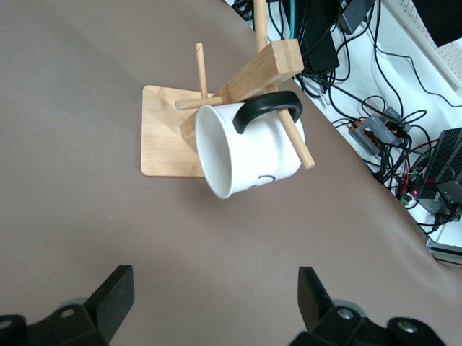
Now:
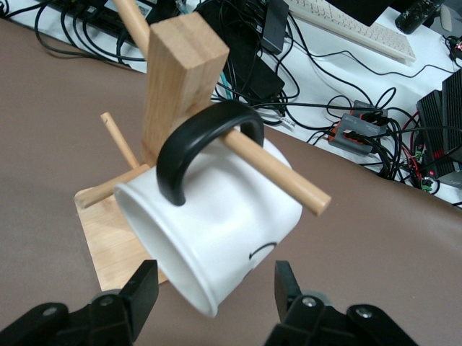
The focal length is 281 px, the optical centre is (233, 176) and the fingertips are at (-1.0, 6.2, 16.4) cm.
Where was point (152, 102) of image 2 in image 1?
[248, 71]
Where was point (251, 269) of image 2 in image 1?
[255, 184]
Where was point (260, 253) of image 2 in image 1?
[264, 179]
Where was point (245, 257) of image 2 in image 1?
[257, 176]
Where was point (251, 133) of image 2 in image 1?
[293, 114]
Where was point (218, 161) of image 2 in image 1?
[268, 119]
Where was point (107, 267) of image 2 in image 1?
[149, 148]
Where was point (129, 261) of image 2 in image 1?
[165, 151]
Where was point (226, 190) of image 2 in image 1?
[266, 137]
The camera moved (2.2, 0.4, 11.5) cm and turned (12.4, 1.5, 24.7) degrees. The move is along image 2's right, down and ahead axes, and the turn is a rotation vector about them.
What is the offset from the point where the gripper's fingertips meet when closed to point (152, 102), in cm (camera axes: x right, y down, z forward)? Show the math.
Match in image 1: (248, 71)
Lens distortion: small
Without the rotation = (248, 71) rotated by (-12.4, -1.5, -24.7) degrees = (210, 139)
Parallax in x = 210 - 152 = 58 px
Pixels from centre = 210 - 233 = -23 px
Depth = (focal length * move right - pixels from centre * move ahead) / parallax = (281 * 2.2 - (-23) * 11.5) / 58 = (618.2 - (-264.5)) / 58 = 882.7 / 58 = 15.2 cm
Right of the camera = (x - centre x) * depth / focal length = (152 - 233) * 15.2 / 281 = -4.4 cm
Down from the camera = (y - centre y) * depth / focal length = (102 - 176) * 15.2 / 281 = -4.0 cm
From the fingertips = (right, down, depth) - fingertips = (-4.4, -4.0, 15.2) - (-1.0, 6.2, 16.4) = (-3.4, -10.2, -1.2) cm
Between the fingers? no
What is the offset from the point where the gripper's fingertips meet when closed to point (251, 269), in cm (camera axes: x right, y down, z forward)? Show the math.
Match in image 1: (255, 184)
Lens distortion: small
Without the rotation = (255, 184) rotated by (-12.4, -1.5, -24.7) degrees = (263, 235)
Parallax in y = 235 - 269 = -34 px
Pixels from centre = 235 - 176 = 59 px
Depth = (focal length * move down - pixels from centre * move ahead) / parallax = (281 * 0.4 - 59 * 11.5) / (-34) = (112.4 - 678.5) / (-34) = -566.1 / (-34) = 16.7 cm
Right of the camera = (x - centre x) * depth / focal length = (251 - 233) * 16.7 / 281 = 1.1 cm
Down from the camera = (y - centre y) * depth / focal length = (269 - 176) * 16.7 / 281 = 5.5 cm
From the fingertips = (right, down, depth) - fingertips = (1.1, 5.5, 16.7) - (-1.0, 6.2, 16.4) = (2.1, -0.7, 0.3) cm
Between the fingers? maybe
